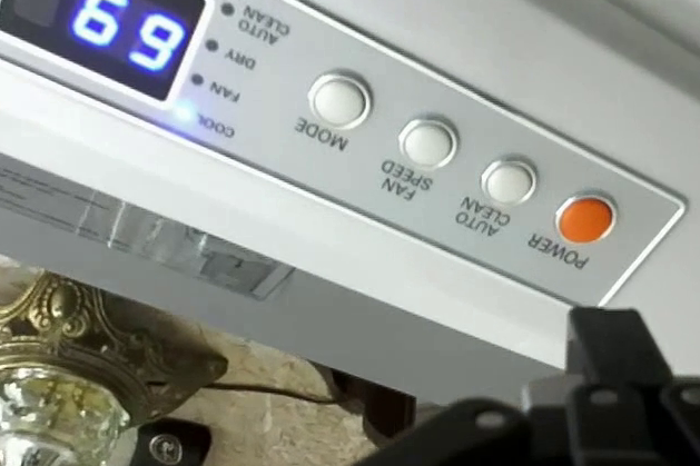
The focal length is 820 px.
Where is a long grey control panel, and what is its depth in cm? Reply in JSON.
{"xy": [268, 92], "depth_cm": 20.2}
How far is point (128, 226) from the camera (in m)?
0.273
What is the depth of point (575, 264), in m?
0.243
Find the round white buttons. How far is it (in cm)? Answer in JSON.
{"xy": [429, 145], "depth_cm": 21.3}
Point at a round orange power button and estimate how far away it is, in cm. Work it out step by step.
Pixel: (584, 219)
Edges: (555, 219), (615, 219)
Size in pixels = 615 - 555 = 60 px
Physical size ≈ 1.7 cm
Distance from the camera = focal length * physical size / size in pixels = 820 * 1.7 / 60 = 23.2 cm
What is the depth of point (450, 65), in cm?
20.2
